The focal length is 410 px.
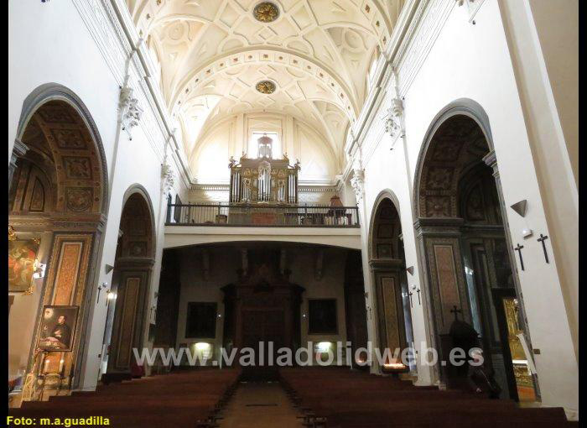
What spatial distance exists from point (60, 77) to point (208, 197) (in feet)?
36.9

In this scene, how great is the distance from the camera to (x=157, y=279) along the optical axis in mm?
11977

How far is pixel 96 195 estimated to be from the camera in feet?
25.9

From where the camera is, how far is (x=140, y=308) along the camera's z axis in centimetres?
1099

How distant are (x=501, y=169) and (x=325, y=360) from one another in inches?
449

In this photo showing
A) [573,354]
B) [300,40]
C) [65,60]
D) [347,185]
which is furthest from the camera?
[347,185]

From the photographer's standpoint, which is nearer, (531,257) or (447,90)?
(531,257)

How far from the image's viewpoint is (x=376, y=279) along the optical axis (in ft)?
37.8

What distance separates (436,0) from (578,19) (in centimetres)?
337

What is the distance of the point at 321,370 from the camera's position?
11.4m

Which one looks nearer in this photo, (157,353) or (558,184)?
(558,184)

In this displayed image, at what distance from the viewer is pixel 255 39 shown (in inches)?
510

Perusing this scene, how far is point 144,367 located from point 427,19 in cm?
1042

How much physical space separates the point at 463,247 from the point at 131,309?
27.6 ft

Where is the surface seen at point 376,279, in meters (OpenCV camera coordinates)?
(2.29, 1.83, 11.51)

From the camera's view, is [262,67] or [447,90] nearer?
[447,90]

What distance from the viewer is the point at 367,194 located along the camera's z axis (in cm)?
1241

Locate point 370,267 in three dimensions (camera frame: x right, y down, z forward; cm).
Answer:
(216, 150, 1170)

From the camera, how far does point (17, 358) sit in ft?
26.1

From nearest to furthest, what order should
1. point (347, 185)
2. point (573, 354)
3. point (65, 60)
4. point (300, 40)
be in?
point (573, 354) < point (65, 60) < point (300, 40) < point (347, 185)

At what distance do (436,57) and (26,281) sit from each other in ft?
30.4

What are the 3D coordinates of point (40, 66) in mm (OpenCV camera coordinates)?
(-3406, -1983, 5590)

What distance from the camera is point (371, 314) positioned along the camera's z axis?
11.6 m
